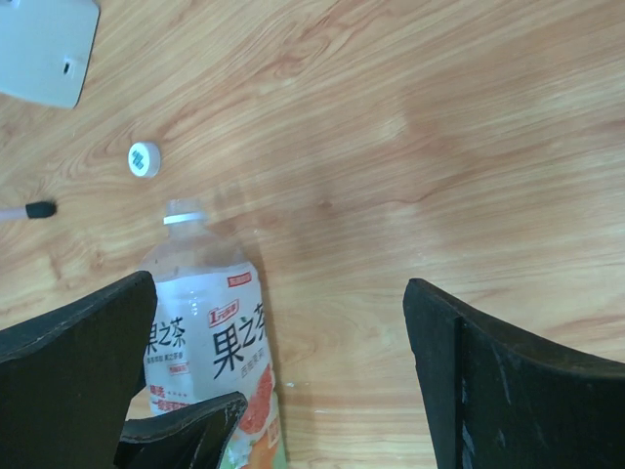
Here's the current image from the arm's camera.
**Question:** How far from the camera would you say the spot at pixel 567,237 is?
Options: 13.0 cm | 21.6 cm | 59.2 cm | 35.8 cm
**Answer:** 21.6 cm

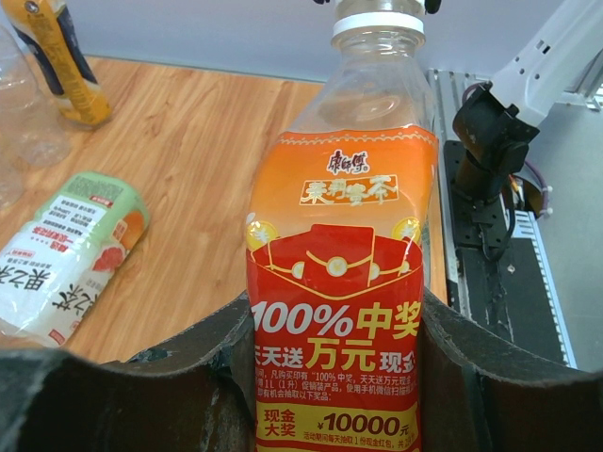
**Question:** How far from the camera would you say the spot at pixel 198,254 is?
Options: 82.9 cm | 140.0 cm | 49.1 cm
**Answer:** 49.1 cm

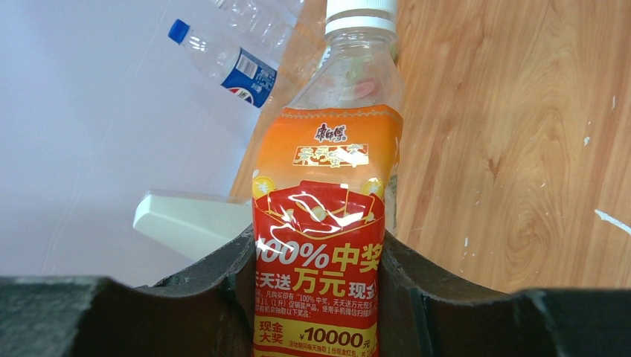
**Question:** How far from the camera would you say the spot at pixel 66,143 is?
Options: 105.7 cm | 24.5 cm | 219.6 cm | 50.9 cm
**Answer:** 50.9 cm

